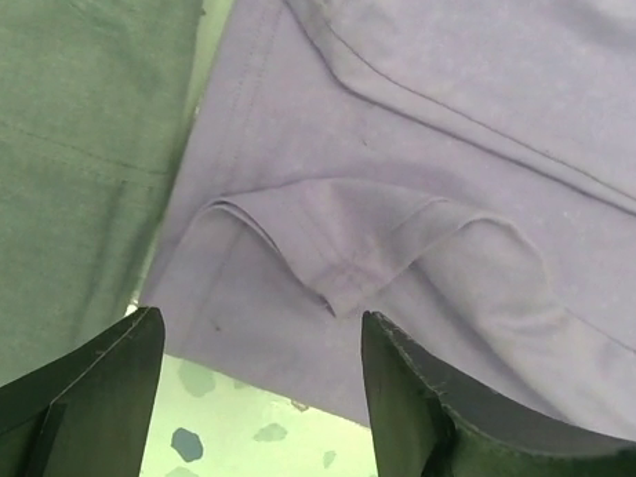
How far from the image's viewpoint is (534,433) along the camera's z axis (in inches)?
2.74

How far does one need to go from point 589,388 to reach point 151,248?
7.81 inches

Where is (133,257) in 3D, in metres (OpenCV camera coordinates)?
(-0.072, 0.007, 0.204)

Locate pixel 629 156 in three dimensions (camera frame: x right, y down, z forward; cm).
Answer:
(13.2, -3.5, 23.4)

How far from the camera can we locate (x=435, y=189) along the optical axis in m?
0.228

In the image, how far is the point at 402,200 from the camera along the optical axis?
22.5 cm

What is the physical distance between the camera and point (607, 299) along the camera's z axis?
23.8 cm

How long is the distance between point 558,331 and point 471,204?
0.068m

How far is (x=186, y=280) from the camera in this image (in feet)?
0.719

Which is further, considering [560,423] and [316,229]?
[316,229]

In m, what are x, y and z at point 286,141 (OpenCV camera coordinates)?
(-0.013, -0.040, 0.219)

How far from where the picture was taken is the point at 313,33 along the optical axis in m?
0.215

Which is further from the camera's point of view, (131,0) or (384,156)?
(384,156)

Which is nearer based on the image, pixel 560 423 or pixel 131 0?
pixel 560 423

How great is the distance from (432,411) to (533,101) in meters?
0.182

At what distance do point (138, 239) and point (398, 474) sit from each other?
0.137 m

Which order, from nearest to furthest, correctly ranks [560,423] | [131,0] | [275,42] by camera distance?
[560,423]
[131,0]
[275,42]

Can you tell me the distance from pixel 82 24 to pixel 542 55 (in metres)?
0.180

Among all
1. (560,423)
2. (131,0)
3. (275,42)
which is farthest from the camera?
(275,42)

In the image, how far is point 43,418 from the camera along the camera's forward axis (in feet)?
0.246

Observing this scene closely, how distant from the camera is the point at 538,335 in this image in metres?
0.236

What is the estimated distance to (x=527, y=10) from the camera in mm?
224
